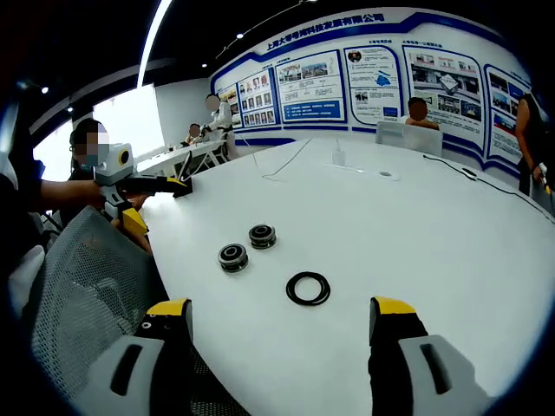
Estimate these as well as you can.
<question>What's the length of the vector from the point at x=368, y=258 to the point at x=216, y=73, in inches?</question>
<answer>187.8 in.</answer>
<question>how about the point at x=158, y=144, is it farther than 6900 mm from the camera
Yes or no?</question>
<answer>No.</answer>
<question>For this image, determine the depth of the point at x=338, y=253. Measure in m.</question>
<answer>0.244 m.</answer>
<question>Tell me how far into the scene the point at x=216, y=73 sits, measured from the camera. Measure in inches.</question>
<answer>124.3 in.</answer>
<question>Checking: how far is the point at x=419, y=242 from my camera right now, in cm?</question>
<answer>22.9 cm.</answer>
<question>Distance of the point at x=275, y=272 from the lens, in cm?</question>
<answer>23.0 cm.</answer>
